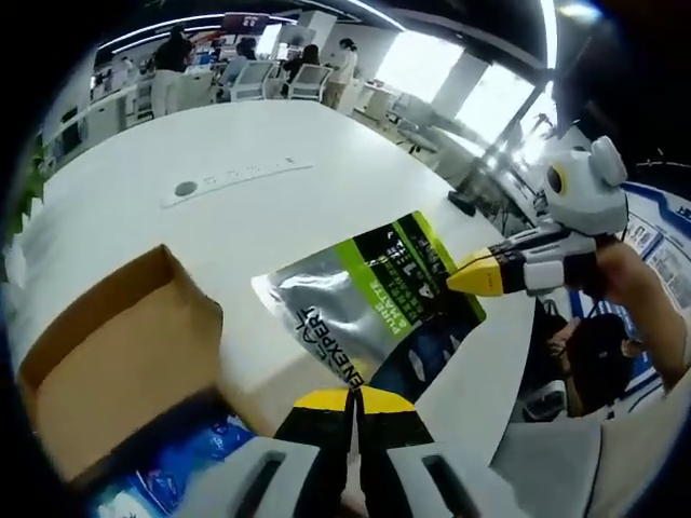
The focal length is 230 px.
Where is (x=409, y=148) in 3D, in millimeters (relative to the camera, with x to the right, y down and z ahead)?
(680, -1700, 2476)

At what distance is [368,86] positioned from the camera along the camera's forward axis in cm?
297.8

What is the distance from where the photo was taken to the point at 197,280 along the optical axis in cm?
20.6

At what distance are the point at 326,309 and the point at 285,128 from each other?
1.944ft

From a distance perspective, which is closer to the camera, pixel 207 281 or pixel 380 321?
pixel 380 321

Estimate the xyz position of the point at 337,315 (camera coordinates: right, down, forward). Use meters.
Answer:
(-0.011, 0.020, 0.131)

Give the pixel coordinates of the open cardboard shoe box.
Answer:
(113, 351)

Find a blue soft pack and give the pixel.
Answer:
[178, 473]

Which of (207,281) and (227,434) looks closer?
(227,434)

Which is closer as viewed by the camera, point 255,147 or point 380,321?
point 380,321

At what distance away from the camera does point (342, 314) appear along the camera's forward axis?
13.3 cm

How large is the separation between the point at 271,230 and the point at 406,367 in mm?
239

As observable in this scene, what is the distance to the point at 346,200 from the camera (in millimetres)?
379

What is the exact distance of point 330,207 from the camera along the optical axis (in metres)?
0.351

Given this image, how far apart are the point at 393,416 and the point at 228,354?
172 millimetres

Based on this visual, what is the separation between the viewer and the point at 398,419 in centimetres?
7.2

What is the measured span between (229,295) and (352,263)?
147 millimetres

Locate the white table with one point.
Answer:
[173,146]

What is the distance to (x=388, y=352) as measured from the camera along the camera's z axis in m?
0.139

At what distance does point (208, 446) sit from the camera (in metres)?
0.096
